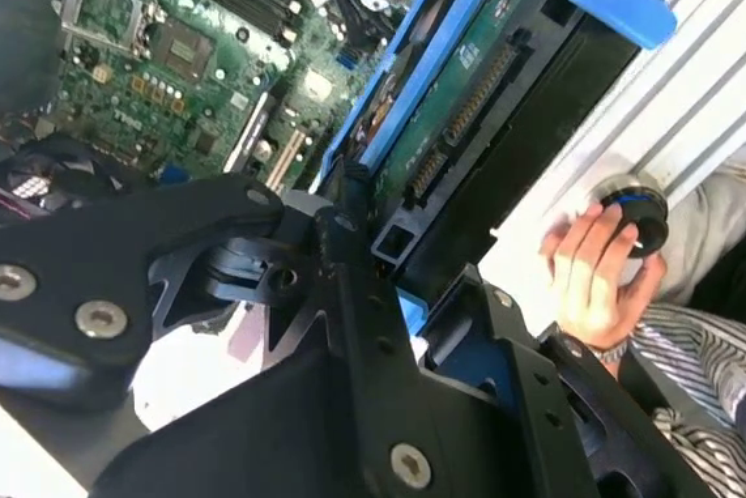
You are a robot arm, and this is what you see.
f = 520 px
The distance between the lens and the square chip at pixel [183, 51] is 42.7 centimeters.
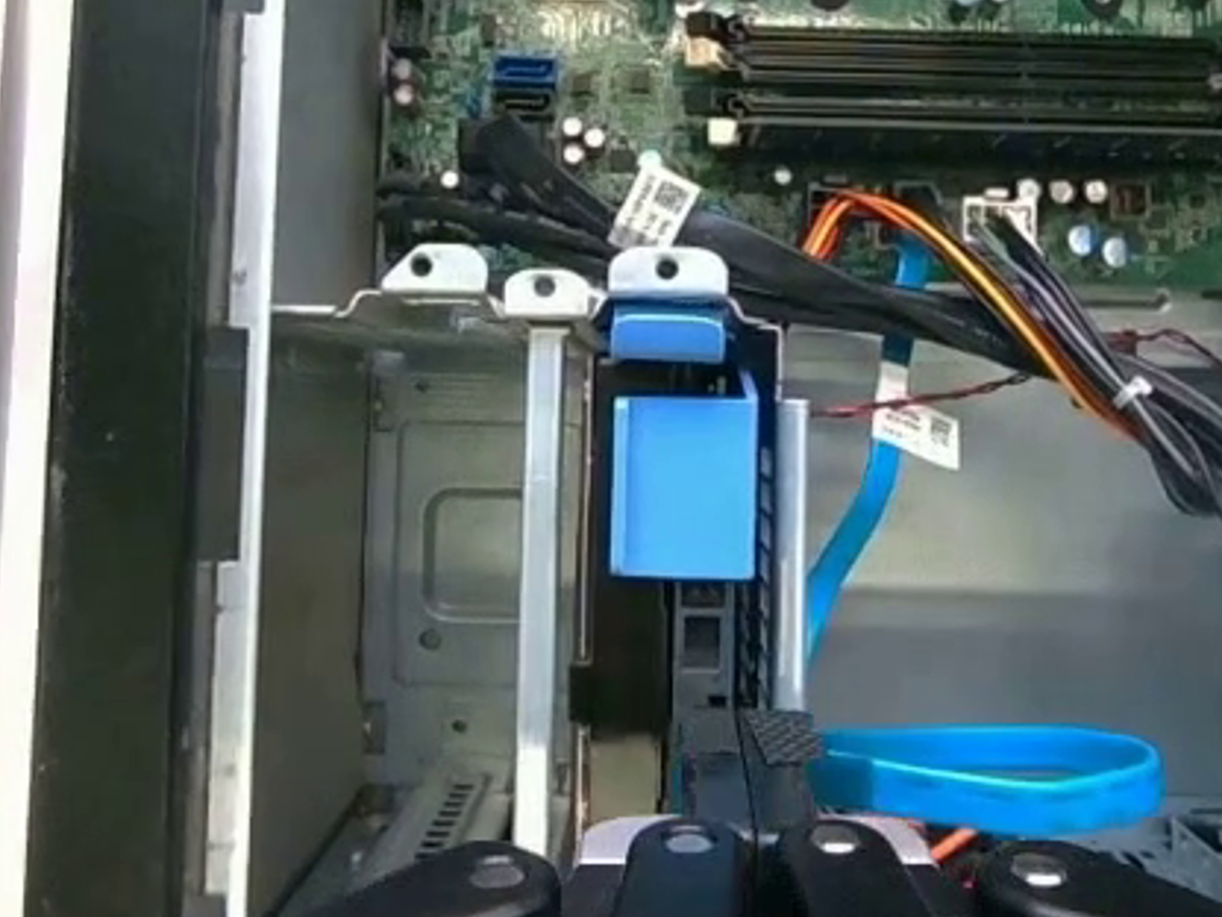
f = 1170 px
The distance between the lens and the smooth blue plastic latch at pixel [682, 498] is 16.9 centimeters.
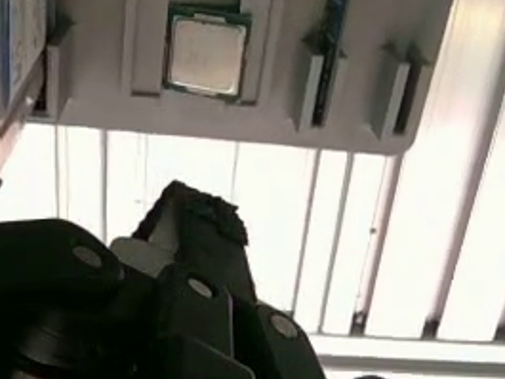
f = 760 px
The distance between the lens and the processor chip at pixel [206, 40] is 32.1 centimeters.
